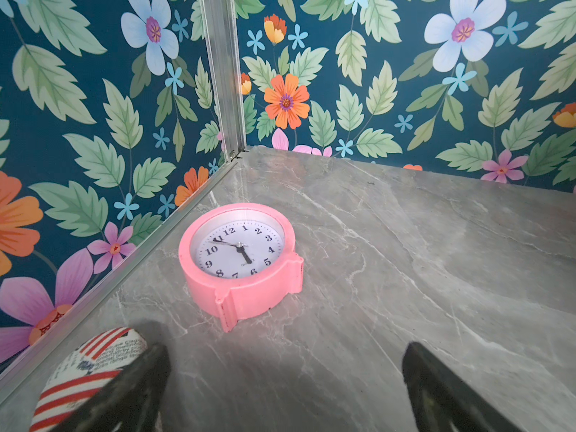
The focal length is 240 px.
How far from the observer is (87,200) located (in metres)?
0.263

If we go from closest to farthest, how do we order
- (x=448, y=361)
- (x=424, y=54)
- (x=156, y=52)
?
(x=448, y=361)
(x=156, y=52)
(x=424, y=54)

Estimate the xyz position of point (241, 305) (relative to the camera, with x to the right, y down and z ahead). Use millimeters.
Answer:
(-38, 68, 195)

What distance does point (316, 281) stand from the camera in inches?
9.26

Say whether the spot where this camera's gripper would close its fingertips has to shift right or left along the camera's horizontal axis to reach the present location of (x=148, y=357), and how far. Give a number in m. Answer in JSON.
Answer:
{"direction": "left", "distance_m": 0.049}

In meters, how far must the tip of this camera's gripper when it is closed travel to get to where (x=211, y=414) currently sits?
0.107

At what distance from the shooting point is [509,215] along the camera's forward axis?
314 mm

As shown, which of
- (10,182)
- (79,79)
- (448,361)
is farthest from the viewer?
(79,79)

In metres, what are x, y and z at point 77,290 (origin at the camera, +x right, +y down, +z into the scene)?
(-0.230, 0.077, 0.265)

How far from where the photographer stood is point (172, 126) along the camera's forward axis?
0.355 m

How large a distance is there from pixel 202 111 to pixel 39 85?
21.5 cm

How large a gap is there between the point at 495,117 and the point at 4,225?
58.3cm

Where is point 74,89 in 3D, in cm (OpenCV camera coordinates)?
(-20.6, -11.5, 23.6)

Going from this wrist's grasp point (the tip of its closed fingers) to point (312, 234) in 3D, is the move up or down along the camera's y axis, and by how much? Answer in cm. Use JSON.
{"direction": "up", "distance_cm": 3.0}

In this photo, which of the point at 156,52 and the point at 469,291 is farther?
the point at 156,52

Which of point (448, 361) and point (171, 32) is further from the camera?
point (171, 32)

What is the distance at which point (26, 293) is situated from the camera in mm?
223

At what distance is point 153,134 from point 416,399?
1.212ft

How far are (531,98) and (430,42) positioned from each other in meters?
0.157

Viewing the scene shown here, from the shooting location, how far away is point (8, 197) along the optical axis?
0.202m

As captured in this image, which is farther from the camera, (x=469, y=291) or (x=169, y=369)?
(x=469, y=291)

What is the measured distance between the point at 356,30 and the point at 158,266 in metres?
0.400

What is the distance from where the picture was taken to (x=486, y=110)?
0.353 meters

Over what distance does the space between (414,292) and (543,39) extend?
0.351 m

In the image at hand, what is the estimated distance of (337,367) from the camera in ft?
0.584

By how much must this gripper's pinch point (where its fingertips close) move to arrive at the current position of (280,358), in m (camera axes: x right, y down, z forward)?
(-0.006, 0.050, 0.088)

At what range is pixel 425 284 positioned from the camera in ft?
0.762
